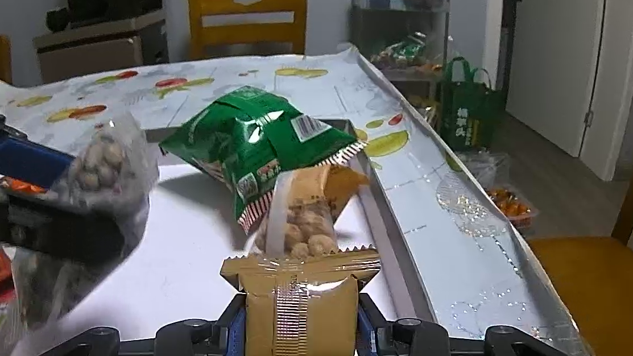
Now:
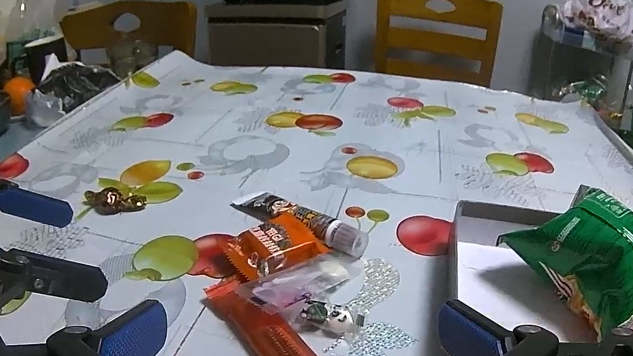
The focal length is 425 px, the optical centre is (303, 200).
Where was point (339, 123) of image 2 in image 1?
[103, 109]
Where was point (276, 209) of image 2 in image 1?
hidden
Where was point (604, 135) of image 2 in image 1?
[360, 68]
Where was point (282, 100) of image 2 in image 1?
[68, 102]
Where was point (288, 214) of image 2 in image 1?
hidden
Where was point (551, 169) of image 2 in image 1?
hidden
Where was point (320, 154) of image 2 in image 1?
[74, 135]
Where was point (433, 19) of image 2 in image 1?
[243, 12]
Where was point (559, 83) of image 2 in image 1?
[375, 48]
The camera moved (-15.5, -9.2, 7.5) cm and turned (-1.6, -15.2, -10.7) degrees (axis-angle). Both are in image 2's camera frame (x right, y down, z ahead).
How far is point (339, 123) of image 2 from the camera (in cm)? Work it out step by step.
Match in image 1: (103, 109)
Lens distortion: too large to triangulate
Estimated depth ≈ 55.4 cm
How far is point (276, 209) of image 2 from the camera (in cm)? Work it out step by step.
Match in image 1: hidden, so can't triangulate
Estimated depth ≈ 35.4 cm
